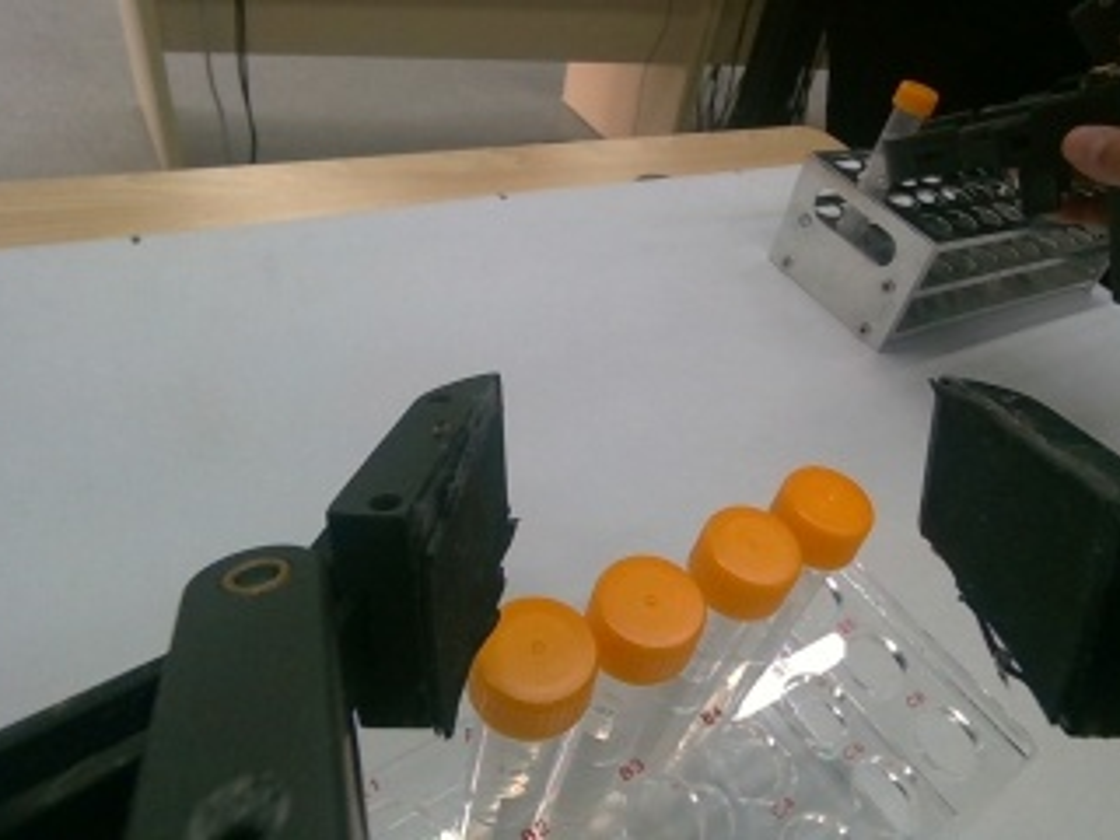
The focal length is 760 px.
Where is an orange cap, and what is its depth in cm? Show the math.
Location: (533, 666)
Endpoints: (507, 731), (569, 606)
Span in pixels = sqrt((569 - 507)^2 + (731 - 606)^2) = 140 px
Real span: about 2.2 cm
Depth = focal length * real span / span in pixels = 760 * 2.2 / 140 = 11.9 cm
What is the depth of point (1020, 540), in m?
0.09
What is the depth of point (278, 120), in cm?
191.0
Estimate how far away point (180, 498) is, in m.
0.27
